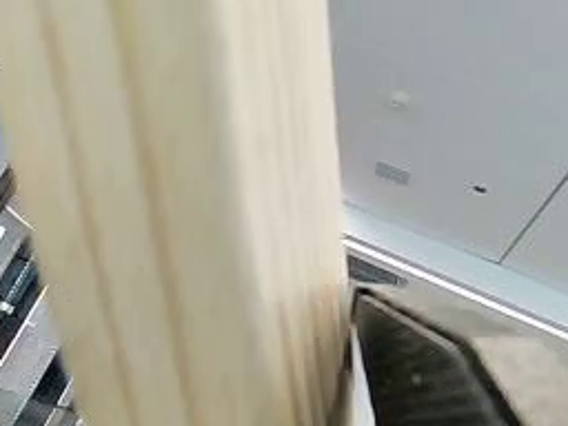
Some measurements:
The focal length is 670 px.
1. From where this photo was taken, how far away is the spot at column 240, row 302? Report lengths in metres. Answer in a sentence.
The spot at column 240, row 302 sits 0.070 m from the camera.
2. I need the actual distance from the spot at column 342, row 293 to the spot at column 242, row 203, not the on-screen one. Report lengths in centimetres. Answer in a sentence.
As the crow flies, the spot at column 342, row 293 to the spot at column 242, row 203 is 3.8 cm.
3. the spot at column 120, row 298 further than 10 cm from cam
No.
